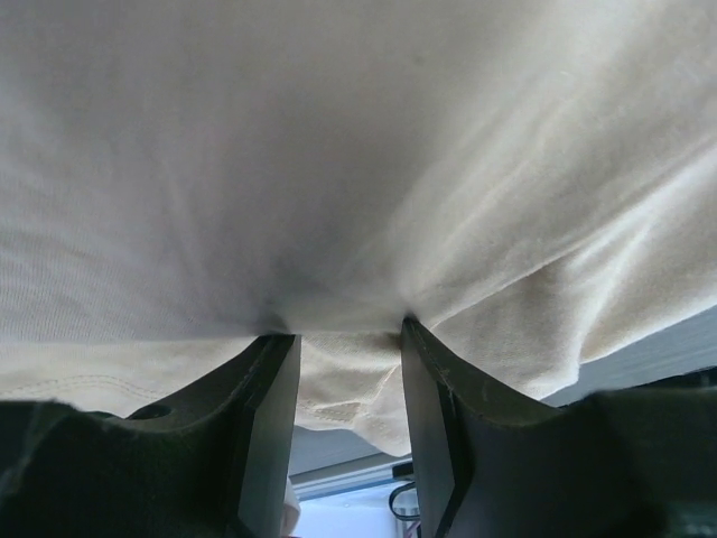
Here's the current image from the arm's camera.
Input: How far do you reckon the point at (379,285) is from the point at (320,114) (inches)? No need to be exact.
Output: 2
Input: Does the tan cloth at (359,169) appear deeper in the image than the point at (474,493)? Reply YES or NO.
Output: YES
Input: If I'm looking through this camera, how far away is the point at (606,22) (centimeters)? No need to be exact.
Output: 8
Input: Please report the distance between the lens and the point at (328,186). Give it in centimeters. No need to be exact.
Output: 9
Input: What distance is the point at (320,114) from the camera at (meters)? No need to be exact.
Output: 0.08
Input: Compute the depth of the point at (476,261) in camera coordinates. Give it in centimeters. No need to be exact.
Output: 12
